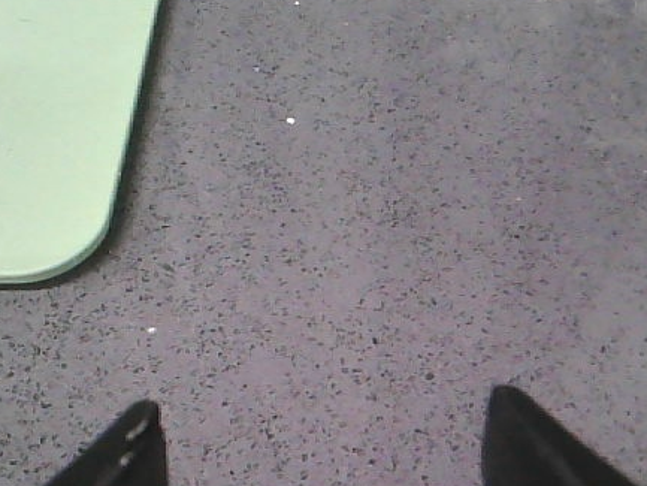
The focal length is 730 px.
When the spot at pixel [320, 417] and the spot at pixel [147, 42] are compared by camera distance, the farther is the spot at pixel [147, 42].
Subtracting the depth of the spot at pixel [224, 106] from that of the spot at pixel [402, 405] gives -11.3 centimetres.
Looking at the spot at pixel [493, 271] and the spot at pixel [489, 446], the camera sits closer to the spot at pixel [489, 446].
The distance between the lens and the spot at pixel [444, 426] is 28.4 centimetres.
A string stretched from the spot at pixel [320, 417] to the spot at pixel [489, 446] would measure 18.1 centimetres.
